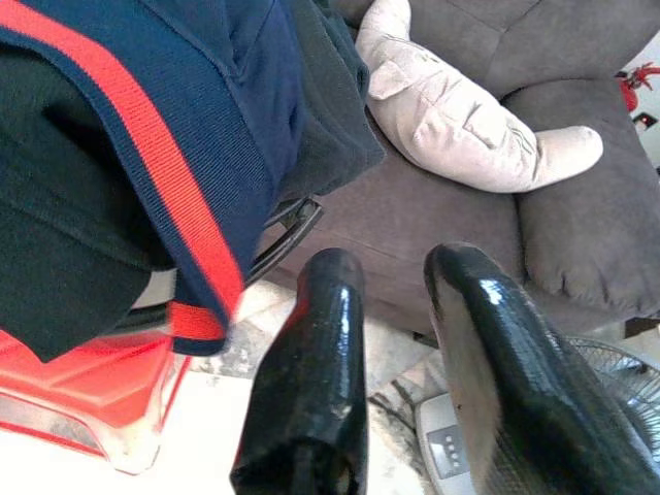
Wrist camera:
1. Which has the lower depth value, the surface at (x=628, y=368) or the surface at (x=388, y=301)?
surface at (x=628, y=368)
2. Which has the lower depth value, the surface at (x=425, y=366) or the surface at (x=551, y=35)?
surface at (x=551, y=35)
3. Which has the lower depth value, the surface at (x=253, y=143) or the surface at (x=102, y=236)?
surface at (x=102, y=236)
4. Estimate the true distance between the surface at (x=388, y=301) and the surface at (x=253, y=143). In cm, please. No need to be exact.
69
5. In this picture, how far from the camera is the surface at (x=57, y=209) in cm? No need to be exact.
11
